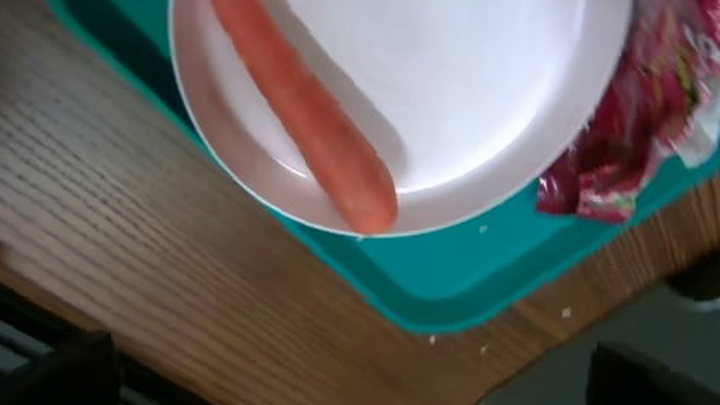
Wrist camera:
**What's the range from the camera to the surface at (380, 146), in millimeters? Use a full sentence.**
The surface at (380, 146) appears at a camera distance of 235 millimeters.

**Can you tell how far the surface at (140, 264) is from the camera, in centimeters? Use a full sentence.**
Looking through the camera, the surface at (140, 264) is about 24.9 centimeters away.

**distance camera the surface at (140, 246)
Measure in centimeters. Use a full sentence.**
The distance from the camera to the surface at (140, 246) is 24.4 centimeters.

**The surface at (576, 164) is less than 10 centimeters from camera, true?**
No

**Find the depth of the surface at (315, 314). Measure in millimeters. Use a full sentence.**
The distance from the camera to the surface at (315, 314) is 292 millimeters.

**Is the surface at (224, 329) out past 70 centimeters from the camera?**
No

